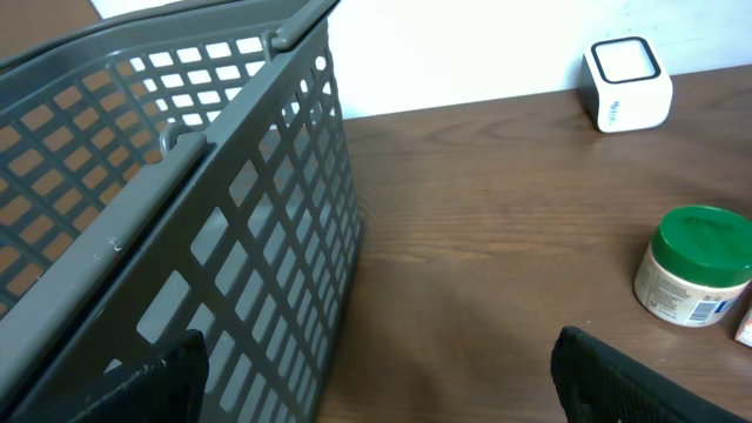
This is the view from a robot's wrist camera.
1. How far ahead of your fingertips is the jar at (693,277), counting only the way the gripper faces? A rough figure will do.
Depth-wise, along the approach, the jar at (693,277) lies in front of the fingers by 0.16m.
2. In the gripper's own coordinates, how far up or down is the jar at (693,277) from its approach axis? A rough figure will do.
The TCP, moving up or down in the end effector's frame to center on the jar at (693,277), needs to go 0.10m down.
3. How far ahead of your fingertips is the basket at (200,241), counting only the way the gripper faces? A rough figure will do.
Depth-wise, along the approach, the basket at (200,241) lies in front of the fingers by 0.06m.
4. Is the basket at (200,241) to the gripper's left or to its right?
The basket at (200,241) lies to the gripper's left.
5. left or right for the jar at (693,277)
From the hand's current position, the jar at (693,277) is to the right.
